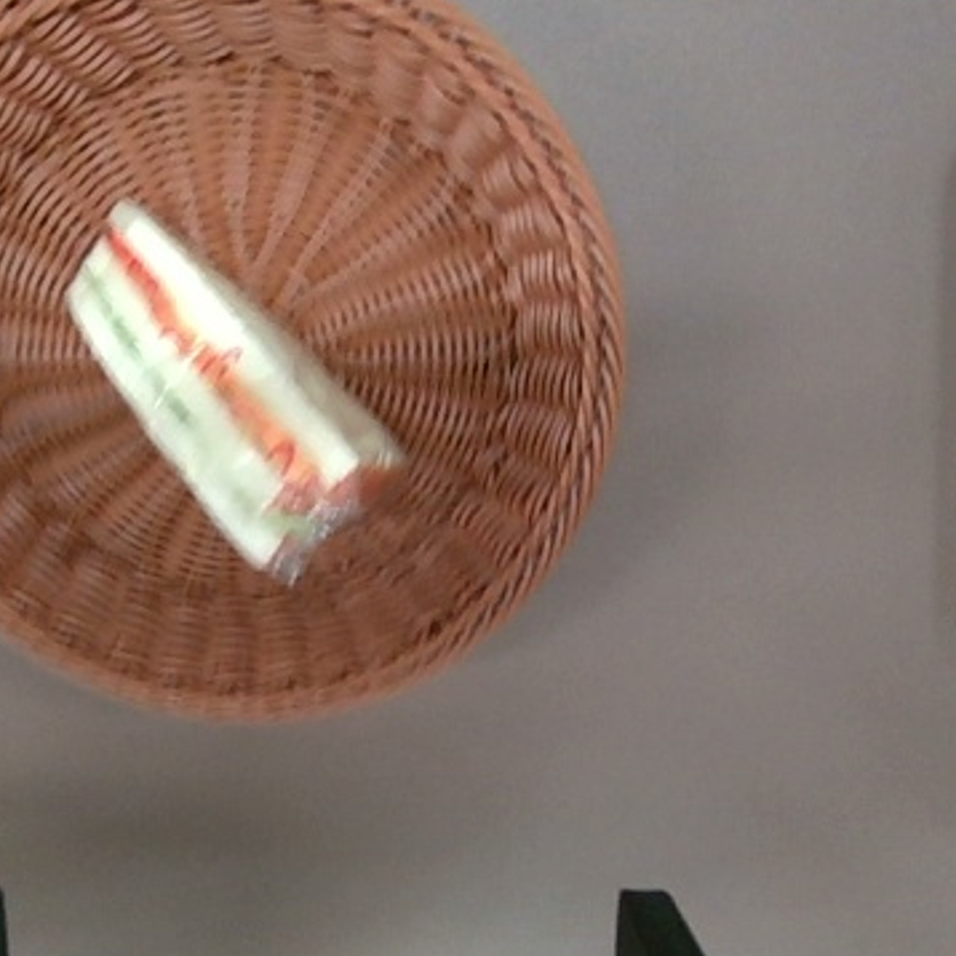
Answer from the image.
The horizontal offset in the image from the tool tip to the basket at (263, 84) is 4 cm left.
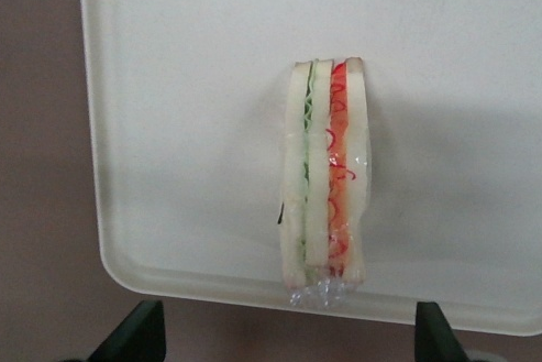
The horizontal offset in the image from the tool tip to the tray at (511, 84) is 14 cm right.
